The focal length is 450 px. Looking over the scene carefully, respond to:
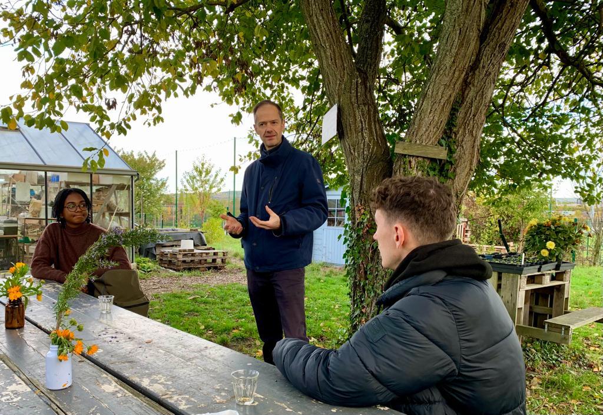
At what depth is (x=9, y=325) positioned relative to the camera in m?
2.13

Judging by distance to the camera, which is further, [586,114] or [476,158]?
[586,114]

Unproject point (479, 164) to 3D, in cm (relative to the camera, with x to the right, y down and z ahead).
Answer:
(210, -51, 525)

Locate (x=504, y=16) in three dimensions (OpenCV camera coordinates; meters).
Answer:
(1.35, -1.27, 2.97)

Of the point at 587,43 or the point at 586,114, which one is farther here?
the point at 586,114

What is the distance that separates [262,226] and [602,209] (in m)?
11.3

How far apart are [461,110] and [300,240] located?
144 centimetres

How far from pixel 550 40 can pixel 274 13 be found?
9.24 ft

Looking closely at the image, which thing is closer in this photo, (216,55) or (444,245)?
(444,245)

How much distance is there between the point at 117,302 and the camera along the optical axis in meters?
3.16

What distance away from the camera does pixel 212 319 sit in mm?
5828

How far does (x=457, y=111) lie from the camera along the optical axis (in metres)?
3.05

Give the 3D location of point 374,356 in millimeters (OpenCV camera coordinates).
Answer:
(195, 396, 1184)

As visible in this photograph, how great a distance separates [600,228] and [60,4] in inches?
472

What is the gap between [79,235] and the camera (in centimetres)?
354

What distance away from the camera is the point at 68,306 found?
63.8 inches

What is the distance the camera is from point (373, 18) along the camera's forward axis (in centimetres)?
372

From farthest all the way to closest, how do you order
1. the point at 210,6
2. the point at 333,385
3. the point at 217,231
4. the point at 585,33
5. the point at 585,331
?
1. the point at 217,231
2. the point at 585,331
3. the point at 585,33
4. the point at 210,6
5. the point at 333,385

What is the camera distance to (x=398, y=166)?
10.3 ft

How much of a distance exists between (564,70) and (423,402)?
5.44 meters

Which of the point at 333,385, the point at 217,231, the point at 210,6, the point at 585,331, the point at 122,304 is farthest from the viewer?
the point at 217,231

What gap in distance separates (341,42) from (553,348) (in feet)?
13.1

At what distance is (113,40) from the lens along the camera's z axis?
381 centimetres
